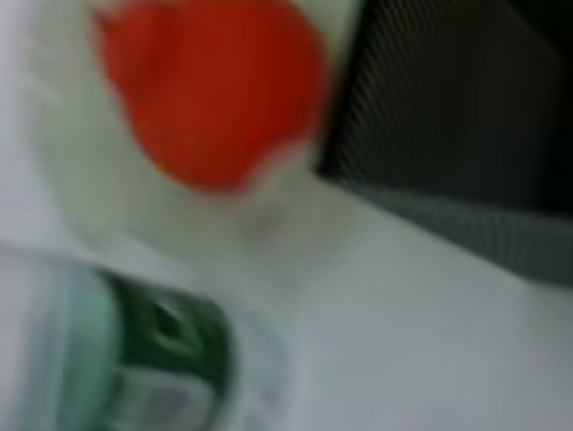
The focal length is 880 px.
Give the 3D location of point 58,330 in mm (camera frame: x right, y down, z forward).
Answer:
(-67, 34, 267)

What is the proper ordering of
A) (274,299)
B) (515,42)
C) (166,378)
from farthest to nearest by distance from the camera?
1. (274,299)
2. (166,378)
3. (515,42)

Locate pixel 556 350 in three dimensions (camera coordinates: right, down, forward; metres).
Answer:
(0.081, 0.041, 0.261)

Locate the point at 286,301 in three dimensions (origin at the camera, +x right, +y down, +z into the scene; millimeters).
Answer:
(0, 33, 339)

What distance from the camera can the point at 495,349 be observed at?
274 millimetres

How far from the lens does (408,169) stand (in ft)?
0.74

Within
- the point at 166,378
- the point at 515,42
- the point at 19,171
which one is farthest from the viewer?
the point at 19,171

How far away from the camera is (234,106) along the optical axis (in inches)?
12.60

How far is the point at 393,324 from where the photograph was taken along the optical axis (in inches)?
11.93

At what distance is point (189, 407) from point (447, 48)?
0.15 m

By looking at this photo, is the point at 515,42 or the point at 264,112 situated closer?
the point at 515,42

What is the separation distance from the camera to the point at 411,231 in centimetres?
30.7

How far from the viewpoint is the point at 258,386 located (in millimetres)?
322

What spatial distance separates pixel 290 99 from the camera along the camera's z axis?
0.32 m

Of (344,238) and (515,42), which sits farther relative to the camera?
(344,238)

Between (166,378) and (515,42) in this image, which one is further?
(166,378)

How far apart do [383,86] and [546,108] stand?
79mm

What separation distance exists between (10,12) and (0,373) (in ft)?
1.16

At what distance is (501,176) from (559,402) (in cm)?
6.9

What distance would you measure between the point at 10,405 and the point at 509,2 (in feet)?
0.60

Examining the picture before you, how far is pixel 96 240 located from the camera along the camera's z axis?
0.36 metres

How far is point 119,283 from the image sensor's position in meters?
0.29
